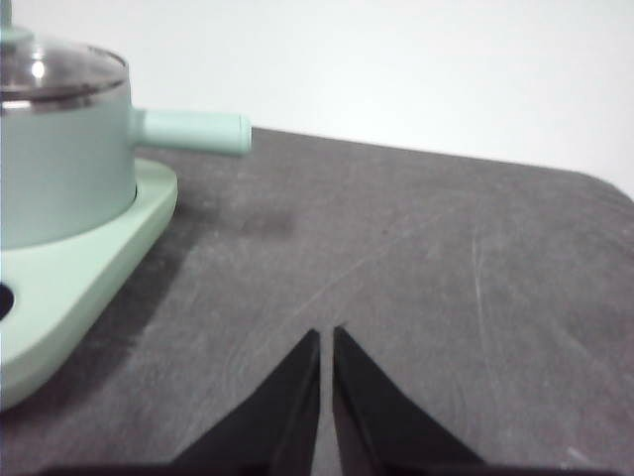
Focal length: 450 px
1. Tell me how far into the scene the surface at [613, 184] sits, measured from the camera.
Close to 73 cm.
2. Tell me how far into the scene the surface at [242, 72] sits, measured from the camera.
Close to 68 cm.
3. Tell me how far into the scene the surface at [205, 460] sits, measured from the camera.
Close to 7 cm.
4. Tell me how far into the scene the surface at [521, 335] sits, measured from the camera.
Close to 35 cm.
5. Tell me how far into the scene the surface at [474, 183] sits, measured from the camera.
Close to 63 cm.
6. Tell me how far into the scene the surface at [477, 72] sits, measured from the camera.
Close to 66 cm.
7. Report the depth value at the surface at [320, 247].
43 cm, roughly.
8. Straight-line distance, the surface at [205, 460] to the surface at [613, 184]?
About 83 cm apart.
